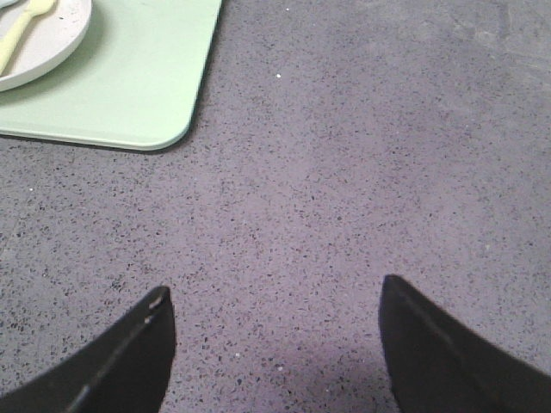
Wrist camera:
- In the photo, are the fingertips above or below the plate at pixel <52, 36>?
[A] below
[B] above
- [A]
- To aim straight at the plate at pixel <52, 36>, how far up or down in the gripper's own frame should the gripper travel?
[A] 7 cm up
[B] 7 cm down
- [A]
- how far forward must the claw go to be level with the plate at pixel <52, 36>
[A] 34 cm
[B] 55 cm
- [A]
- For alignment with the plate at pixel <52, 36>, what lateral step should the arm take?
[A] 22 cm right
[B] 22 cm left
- [B]
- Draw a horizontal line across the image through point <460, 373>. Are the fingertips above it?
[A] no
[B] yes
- [B]
